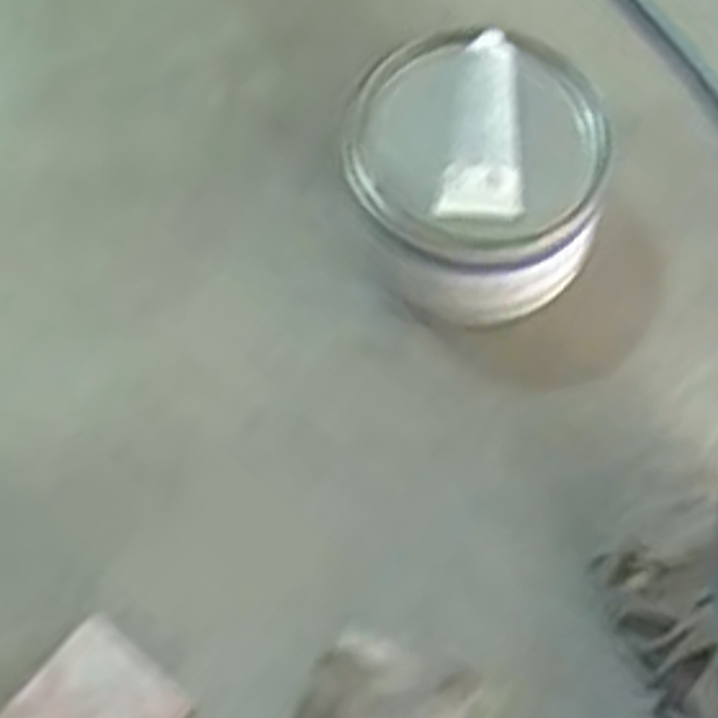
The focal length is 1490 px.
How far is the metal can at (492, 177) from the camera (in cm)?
88.4
